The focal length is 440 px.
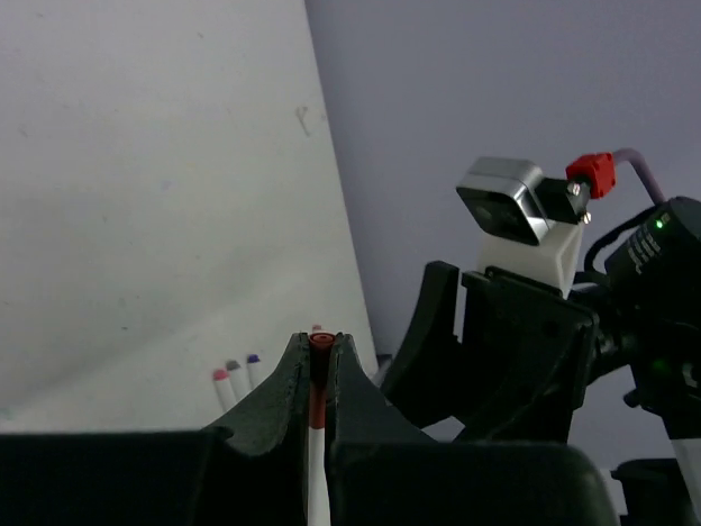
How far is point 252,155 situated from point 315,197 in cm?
15.0

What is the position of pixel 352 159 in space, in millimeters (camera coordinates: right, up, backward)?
(3, 183, -773)

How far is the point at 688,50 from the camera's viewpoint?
22.24 inches

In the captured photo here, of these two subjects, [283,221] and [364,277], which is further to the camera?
[364,277]

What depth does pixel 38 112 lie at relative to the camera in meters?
0.300

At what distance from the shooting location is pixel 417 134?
0.723 metres

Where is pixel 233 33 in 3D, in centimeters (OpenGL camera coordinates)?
(-13.8, 27.1, -51.6)

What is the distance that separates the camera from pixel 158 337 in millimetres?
367

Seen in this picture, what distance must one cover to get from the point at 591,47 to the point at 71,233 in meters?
0.672

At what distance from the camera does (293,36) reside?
656mm

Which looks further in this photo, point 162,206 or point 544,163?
point 544,163

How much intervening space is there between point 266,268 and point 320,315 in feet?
0.444

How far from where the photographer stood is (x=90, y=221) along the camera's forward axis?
32.5 cm

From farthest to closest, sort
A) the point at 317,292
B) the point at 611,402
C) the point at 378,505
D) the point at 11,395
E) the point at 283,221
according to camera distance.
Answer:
the point at 611,402 > the point at 317,292 > the point at 283,221 > the point at 11,395 > the point at 378,505

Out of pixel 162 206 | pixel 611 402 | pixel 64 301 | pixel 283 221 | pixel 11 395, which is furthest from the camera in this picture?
pixel 611 402

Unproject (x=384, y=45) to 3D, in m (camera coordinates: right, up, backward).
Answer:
(0.056, 0.353, -0.711)

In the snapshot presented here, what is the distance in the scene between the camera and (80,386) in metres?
0.302

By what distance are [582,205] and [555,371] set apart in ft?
0.258

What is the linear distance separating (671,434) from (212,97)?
0.492m

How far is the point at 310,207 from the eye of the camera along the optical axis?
63.8 centimetres

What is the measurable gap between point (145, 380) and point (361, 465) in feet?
1.208

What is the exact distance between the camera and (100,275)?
327 mm

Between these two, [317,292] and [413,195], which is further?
[413,195]
